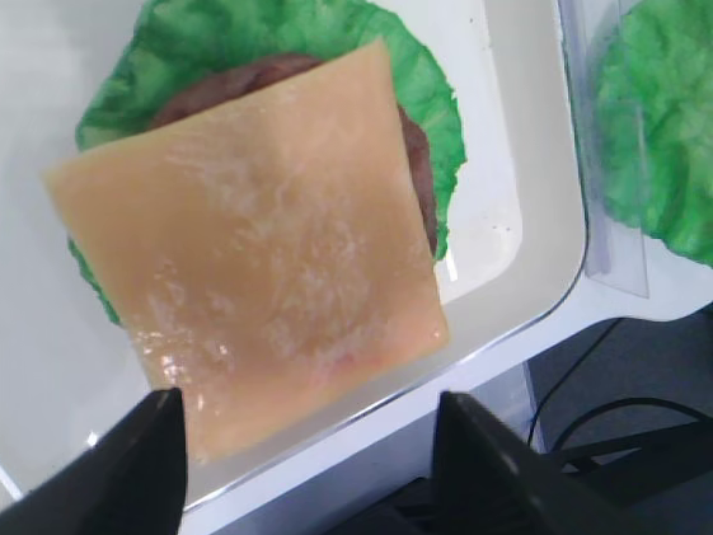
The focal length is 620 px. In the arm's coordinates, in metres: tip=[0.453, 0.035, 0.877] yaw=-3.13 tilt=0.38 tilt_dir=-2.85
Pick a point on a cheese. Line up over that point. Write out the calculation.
Cheese: at (248, 233)
Spot straight below the gripper: (250, 338)
Error right in the picture ≈ 0.000 m
Error up in the picture ≈ 0.028 m
Picture right, in the arm's axes = (cos(yaw), sin(yaw)) = (cos(-3.13), sin(-3.13)) = (-1.000, -0.012)
Picture up, in the arm's axes = (-sin(yaw), cos(yaw)) = (0.012, -1.000)
Move = error right × picture right + error up × picture up = 0.000 × (-1.000, -0.012) + 0.028 × (0.012, -1.000) = (0.000, -0.028) m
Goal = tip + move = (0.453, 0.035) + (0.000, -0.028) = (0.453, 0.007) m
Distance to move = √(0.000² + (-0.028)²) = 0.028 m
Lined up already (within 0.02 m)? 0.028 ≥ 0.02, so no
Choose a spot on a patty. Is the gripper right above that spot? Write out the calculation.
Patty: at (223, 87)
Spot straight below the gripper: (250, 338)
Error right in the picture ≈ -0.002 m
Error up in the picture ≈ 0.062 m
Picture right, in the arm's axes = (cos(yaw), sin(yaw)) = (cos(-3.13), sin(-3.13)) = (-1.000, -0.012)
Picture up, in the arm's axes = (-sin(yaw), cos(yaw)) = (0.012, -1.000)
Move = error right × picture right + error up × picture up = -0.002 × (-1.000, -0.012) + 0.062 × (0.012, -1.000) = (0.003, -0.062) m
Goal = tip + move = (0.453, 0.035) + (0.003, -0.062) = (0.456, -0.027) m
Distance to move = √(0.003² + (-0.062)²) = 0.062 m
Lined up (within 0.02 m)? 0.062 ≥ 0.02, so no
